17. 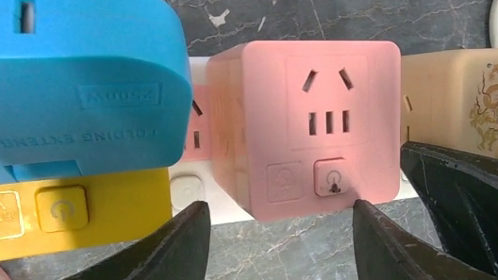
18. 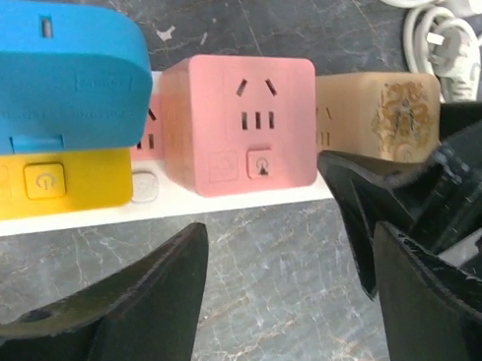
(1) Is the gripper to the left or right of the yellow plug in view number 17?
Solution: right
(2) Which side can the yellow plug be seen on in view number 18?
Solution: right
